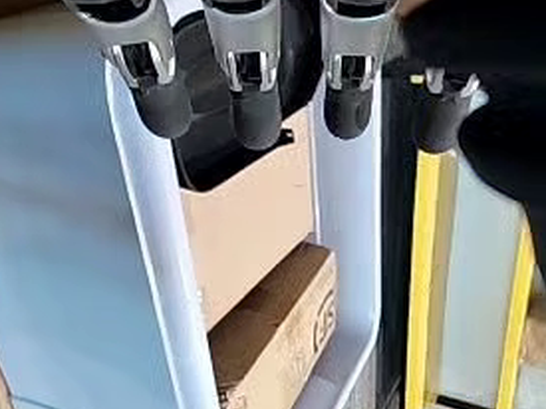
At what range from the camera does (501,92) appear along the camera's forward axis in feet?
0.210

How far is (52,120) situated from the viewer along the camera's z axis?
1.174ft

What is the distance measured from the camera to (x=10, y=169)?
41.0cm

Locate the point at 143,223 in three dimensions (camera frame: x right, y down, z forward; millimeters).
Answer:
(-70, 11, 340)

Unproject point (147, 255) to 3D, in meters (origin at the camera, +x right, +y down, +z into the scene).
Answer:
(-0.070, 0.029, 0.349)

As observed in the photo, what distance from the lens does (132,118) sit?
0.317 m

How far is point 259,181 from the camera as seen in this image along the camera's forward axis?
1.967ft

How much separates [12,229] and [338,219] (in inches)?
14.81

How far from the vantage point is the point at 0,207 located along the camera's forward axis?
1.441 ft

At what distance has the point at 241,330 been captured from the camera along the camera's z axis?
1.954 feet

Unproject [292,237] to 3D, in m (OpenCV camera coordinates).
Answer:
(0.022, 0.037, 0.678)

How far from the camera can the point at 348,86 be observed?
0.164m

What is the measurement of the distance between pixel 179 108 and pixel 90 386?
0.378 metres

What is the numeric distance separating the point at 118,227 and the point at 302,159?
1.110 feet

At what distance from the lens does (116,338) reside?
421mm
